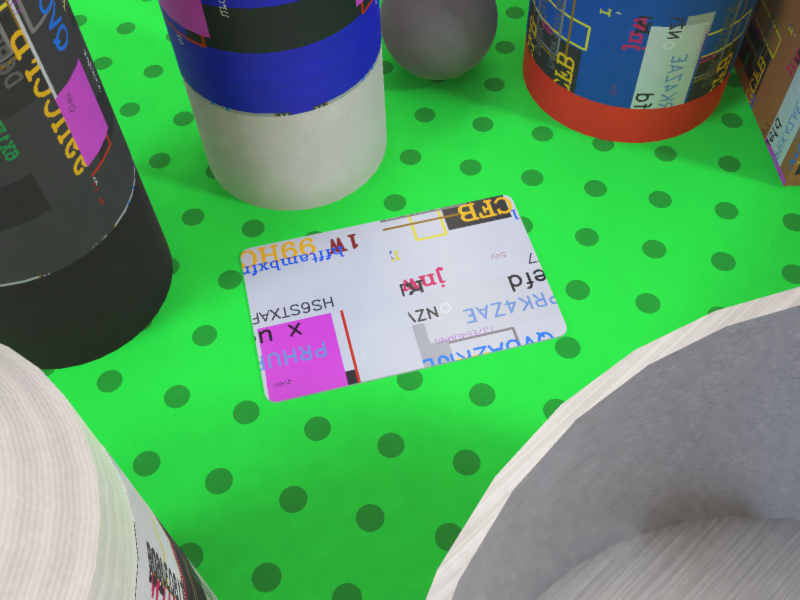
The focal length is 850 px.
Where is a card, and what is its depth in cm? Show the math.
Location: (396, 297)
Edge pixels: (253, 327), (538, 262)
Apparent span = √((538 − 253)² + (327 − 262)²) = 292 px
Actual span ≈ 8.5 cm
Distance = focal length × actual span / apparent span = 850 × 8.5 / 292 = 24.7 cm
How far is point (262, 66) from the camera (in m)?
0.221
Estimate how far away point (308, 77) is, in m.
0.227
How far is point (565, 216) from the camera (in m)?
0.264
